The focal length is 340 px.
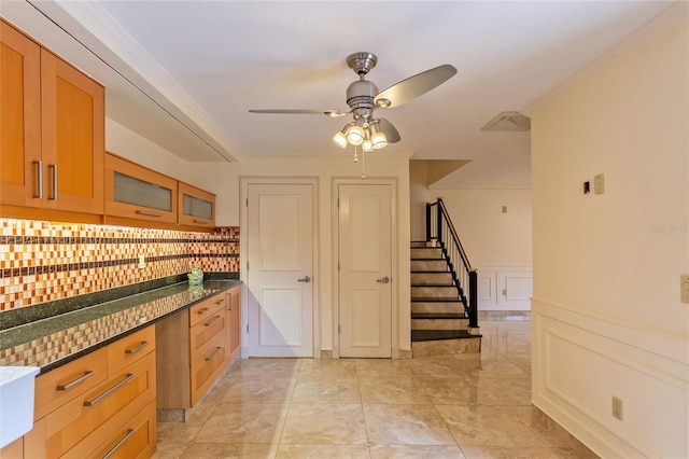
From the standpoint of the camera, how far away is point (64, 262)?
220 cm

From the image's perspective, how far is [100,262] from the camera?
100 inches

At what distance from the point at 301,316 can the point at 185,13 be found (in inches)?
124

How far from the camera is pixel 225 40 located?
1686 mm

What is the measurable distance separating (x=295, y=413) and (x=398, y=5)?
274 cm

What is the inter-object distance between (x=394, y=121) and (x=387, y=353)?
102 inches

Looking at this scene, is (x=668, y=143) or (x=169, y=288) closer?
(x=668, y=143)

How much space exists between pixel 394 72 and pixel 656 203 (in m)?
1.48

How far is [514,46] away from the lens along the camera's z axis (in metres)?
1.76

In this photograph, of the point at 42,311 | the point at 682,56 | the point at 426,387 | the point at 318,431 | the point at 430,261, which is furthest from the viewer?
the point at 430,261

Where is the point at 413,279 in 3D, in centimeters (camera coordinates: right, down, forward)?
(106, 76, 518)

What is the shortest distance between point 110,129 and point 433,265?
4469mm

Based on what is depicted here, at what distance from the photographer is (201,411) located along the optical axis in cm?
269

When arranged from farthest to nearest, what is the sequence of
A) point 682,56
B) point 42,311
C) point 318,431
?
point 318,431 > point 42,311 > point 682,56

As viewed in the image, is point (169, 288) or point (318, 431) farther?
point (169, 288)

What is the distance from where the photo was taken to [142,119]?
251 cm

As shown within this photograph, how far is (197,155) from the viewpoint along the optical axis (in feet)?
11.9

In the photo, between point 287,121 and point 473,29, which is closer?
point 473,29

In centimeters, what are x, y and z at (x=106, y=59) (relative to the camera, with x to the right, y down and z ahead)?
(-118, -84, 168)

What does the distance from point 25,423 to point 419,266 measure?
486 centimetres

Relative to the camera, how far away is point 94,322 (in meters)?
1.92

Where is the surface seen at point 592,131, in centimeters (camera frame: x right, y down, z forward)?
(147, -58, 201)

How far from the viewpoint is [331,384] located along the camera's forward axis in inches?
127
